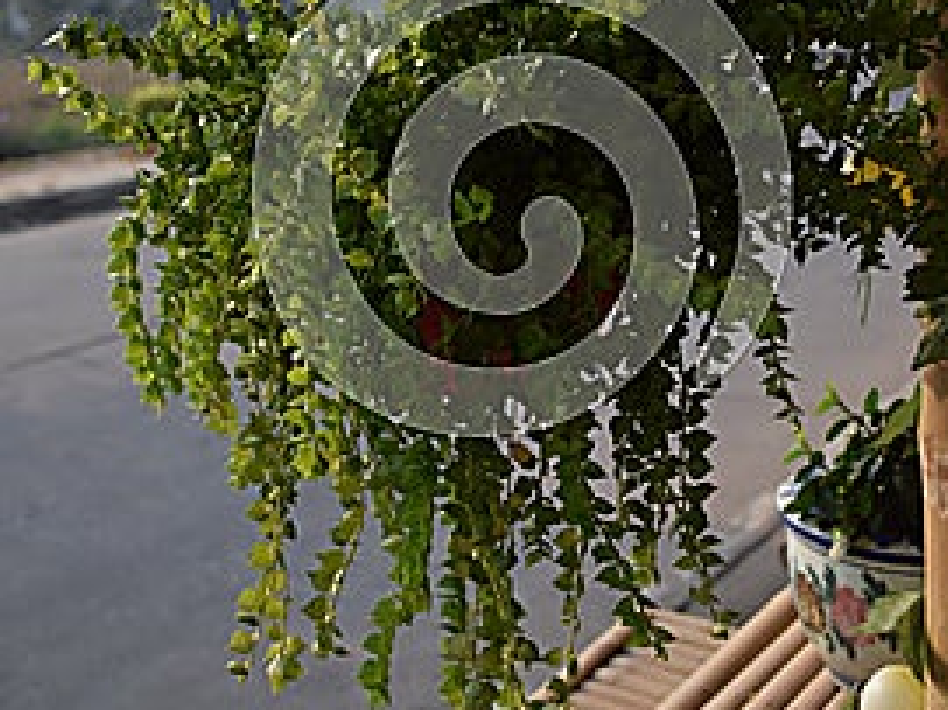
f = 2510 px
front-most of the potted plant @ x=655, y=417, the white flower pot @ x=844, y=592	The potted plant.
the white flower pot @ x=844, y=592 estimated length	18.6 centimeters.
